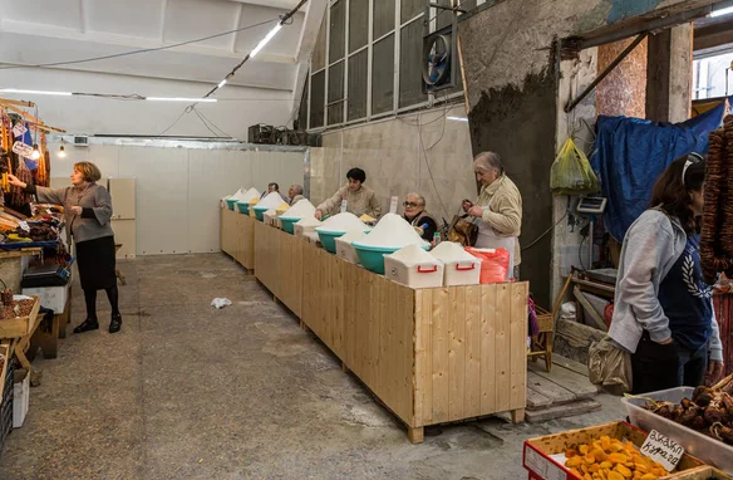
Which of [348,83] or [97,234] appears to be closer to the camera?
[97,234]

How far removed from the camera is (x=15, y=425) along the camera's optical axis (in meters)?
3.29

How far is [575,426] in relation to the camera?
3.49 m

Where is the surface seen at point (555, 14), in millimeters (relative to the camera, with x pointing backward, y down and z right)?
(-4727, -1970, 1652)

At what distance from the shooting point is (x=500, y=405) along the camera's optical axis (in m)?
3.40

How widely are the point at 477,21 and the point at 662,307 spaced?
439 centimetres

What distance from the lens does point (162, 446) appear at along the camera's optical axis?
312 centimetres

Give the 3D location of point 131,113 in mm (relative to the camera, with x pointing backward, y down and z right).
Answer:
(-12766, -2978, -5557)

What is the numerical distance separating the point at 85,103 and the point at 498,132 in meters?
10.5

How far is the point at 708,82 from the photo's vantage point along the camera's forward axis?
10344mm

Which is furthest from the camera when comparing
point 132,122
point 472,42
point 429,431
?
point 132,122

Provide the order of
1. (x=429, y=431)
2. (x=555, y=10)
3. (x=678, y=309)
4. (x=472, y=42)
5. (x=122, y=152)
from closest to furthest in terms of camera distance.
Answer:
1. (x=678, y=309)
2. (x=429, y=431)
3. (x=555, y=10)
4. (x=472, y=42)
5. (x=122, y=152)

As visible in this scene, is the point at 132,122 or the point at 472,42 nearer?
the point at 472,42

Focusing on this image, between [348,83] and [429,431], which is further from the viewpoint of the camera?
[348,83]

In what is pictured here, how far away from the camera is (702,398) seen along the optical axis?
1.85 m

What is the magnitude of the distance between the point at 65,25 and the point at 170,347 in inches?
365

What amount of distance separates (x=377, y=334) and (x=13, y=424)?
2.29 m

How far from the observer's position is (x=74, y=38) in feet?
36.8

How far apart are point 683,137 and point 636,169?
16.6 inches

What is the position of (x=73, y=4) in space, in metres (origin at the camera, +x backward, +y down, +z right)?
(-10.81, -4.70, -5.86)

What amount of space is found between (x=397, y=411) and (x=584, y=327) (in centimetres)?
222

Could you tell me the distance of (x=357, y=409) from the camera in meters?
3.70

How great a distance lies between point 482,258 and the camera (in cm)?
341
